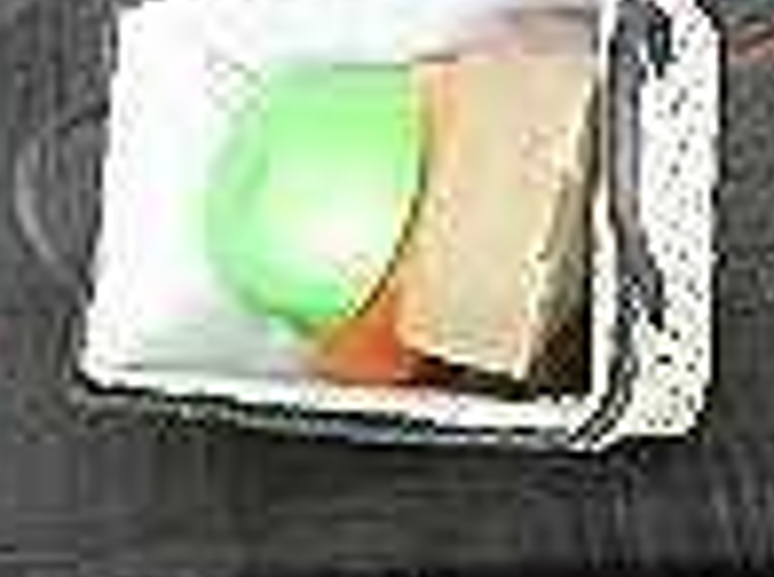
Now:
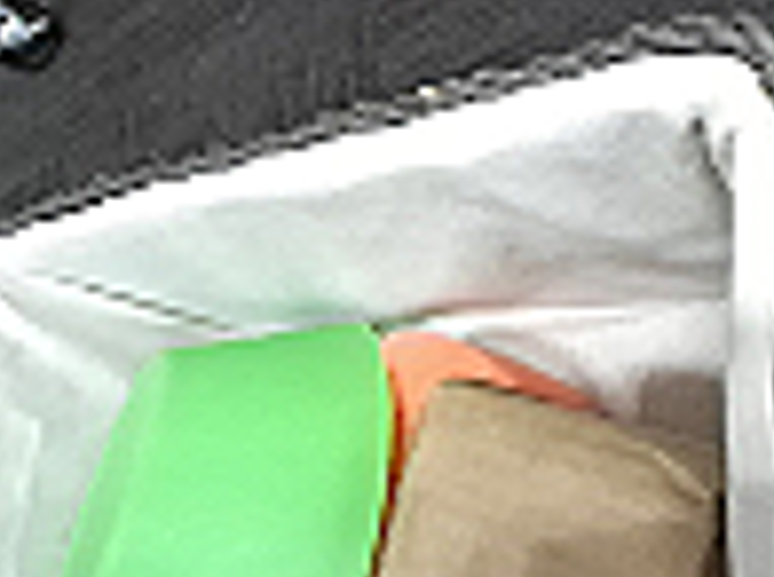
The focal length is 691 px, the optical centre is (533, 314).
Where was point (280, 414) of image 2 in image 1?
[360, 105]
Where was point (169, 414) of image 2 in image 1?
[297, 102]
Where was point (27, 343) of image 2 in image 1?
[166, 82]
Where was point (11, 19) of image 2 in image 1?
out of view
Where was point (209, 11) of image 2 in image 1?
out of view
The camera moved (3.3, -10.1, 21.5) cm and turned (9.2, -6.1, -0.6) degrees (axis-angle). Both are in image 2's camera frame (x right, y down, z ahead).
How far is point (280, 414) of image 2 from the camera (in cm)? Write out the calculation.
Match in image 1: (360, 105)
Lens distortion: small
Corrected for the turn = (360, 105) rotated by (-9.2, 6.1, 0.6) degrees = (443, 223)
Shift in y = 223 - 414 = -191 px
Pixels from centre = 223 - 314 = -91 px
Depth = (focal length × move down - pixels from centre × move ahead) / shift = (691 × (-10.1) - (-91) × 21.5) / (-191) = (-6979.1 - (-1956.5)) / (-191) = -5022.6 / (-191) = 26.3 cm
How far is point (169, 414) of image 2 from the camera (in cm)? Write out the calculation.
Match in image 1: (297, 102)
Lens distortion: small
Corrected for the turn = (297, 102) rotated by (-9.2, 6.1, 0.6) degrees = (385, 221)
Shift in x = 385 - 169 = 216 px
Pixels from centre = 385 - 533 = -148 px
Depth = (focal length × move right - pixels from centre × move ahead) / shift = (691 × 3.3 - (-148) × 21.5) / 216 = (2280.3 - (-3182)) / 216 = 5462.3 / 216 = 25.3 cm
